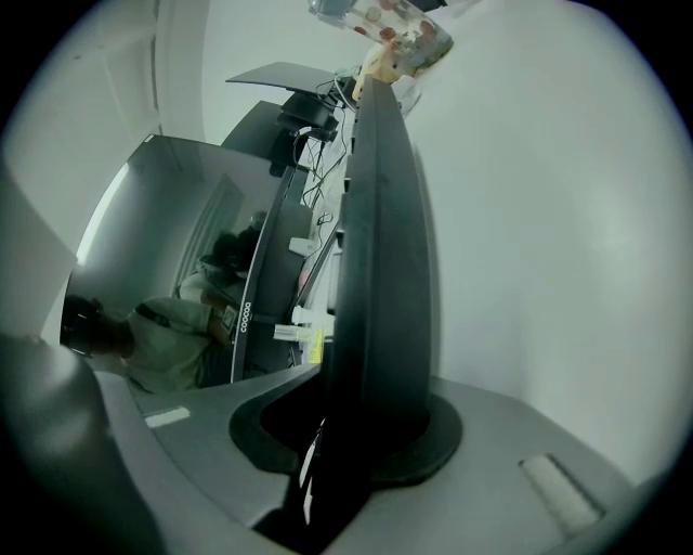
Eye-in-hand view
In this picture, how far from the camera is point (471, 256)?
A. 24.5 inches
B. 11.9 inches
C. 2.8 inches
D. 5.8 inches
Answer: C. 2.8 inches
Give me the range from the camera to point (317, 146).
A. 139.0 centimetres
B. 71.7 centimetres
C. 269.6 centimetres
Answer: B. 71.7 centimetres
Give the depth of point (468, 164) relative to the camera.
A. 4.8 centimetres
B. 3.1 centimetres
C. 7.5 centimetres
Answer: C. 7.5 centimetres
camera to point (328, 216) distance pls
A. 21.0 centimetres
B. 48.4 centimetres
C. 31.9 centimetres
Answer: C. 31.9 centimetres
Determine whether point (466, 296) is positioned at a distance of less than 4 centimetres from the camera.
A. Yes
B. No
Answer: B. No
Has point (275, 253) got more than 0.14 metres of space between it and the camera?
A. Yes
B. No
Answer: A. Yes
